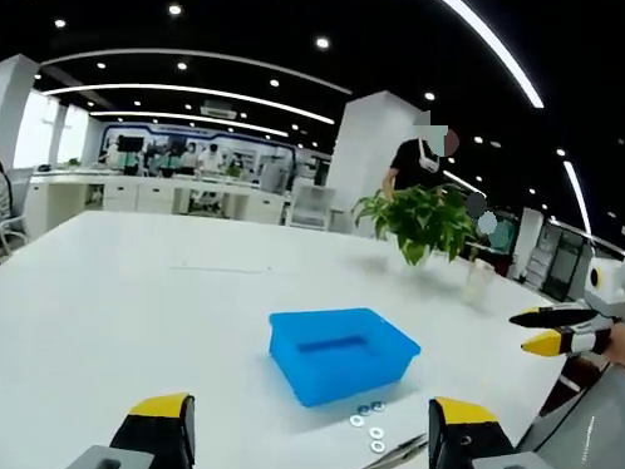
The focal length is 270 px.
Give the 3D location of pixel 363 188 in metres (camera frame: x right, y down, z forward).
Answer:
(0.649, -0.599, 3.338)

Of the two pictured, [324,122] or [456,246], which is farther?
[324,122]

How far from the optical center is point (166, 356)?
249 millimetres

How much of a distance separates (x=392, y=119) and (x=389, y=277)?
314.4 cm

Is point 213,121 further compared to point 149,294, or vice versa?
point 213,121

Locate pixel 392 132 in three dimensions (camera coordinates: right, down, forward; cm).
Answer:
(106.1, -141.7, 329.8)

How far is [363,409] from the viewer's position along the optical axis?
23.8cm

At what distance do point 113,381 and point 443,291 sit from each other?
862 millimetres

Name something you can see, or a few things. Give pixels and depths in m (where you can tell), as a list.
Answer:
- washers (375, 432): 0.207 m
- container (341, 353): 0.339 m
- tweezers (382, 460): 0.169 m
- worktop (87, 321)

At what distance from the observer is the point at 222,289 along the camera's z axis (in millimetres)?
462

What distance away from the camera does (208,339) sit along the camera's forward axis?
30.7 cm

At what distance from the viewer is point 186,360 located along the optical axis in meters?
0.25

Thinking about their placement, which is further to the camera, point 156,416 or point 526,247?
point 526,247

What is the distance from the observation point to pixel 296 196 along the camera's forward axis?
309.0cm

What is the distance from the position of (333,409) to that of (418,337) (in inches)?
10.39

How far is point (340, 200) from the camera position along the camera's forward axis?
3.73 meters

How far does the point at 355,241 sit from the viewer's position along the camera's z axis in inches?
49.28

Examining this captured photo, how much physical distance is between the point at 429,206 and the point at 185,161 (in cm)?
538.1
